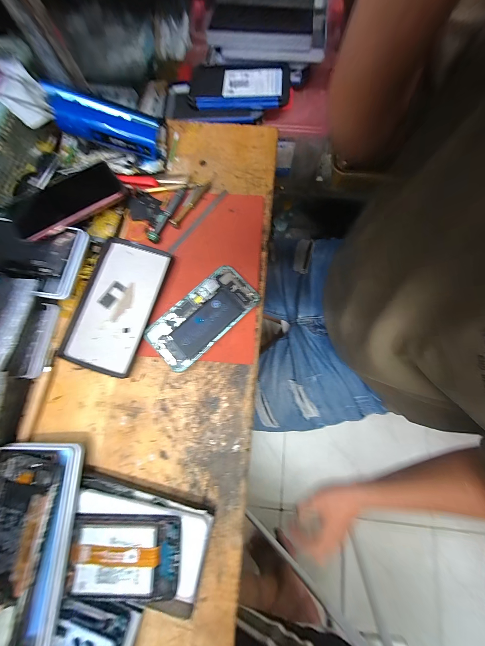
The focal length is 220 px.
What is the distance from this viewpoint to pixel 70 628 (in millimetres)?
214

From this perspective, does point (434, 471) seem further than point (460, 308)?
Yes

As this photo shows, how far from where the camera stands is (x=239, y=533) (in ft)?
0.812

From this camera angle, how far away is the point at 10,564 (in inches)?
8.14

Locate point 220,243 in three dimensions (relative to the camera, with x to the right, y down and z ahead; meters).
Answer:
(-0.032, -0.117, 0.321)

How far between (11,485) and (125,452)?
0.355 ft

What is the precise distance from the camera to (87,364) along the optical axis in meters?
0.282

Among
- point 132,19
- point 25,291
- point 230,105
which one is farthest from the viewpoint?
point 132,19

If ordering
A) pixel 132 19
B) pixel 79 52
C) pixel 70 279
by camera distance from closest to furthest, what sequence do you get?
1. pixel 70 279
2. pixel 79 52
3. pixel 132 19

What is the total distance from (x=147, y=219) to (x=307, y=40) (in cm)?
38.8

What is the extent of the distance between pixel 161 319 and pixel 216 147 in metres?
0.300

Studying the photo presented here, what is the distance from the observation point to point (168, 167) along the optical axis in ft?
1.144

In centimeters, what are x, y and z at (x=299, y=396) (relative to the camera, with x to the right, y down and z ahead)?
(11.6, 15.0, 44.6)

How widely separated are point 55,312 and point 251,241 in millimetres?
291

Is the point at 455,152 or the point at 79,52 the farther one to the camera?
the point at 79,52

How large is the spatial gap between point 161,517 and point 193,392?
13.3 centimetres

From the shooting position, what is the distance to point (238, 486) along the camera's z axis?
0.259 metres

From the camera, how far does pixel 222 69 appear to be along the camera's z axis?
1.286 ft

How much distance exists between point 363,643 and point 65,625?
584 mm

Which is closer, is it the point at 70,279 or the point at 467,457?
the point at 70,279

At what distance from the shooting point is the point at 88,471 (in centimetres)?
25.9

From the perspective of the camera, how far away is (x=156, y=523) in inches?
9.19

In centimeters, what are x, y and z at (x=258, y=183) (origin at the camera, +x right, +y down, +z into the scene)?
(2.6, -22.1, 34.4)
